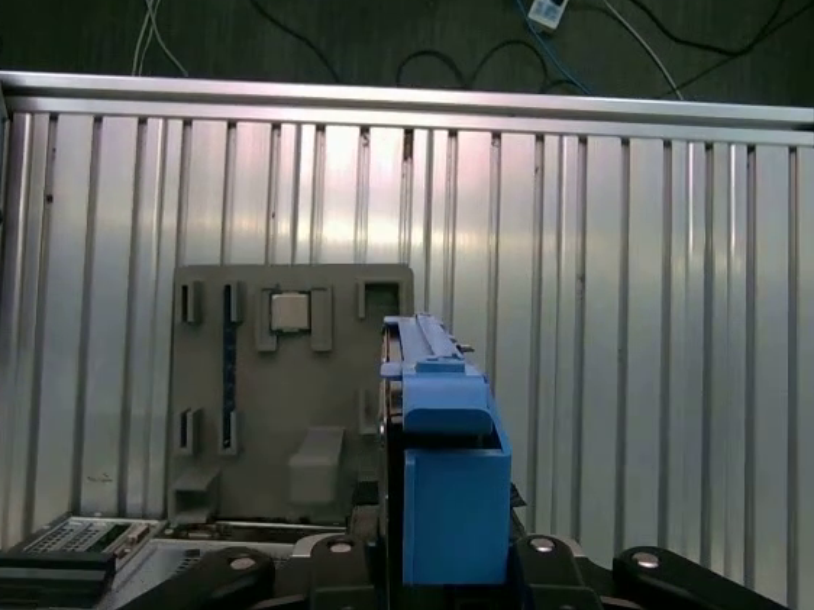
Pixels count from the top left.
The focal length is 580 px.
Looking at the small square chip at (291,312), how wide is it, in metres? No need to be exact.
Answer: around 0.03 m
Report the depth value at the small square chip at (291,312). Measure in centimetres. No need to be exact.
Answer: around 49 cm
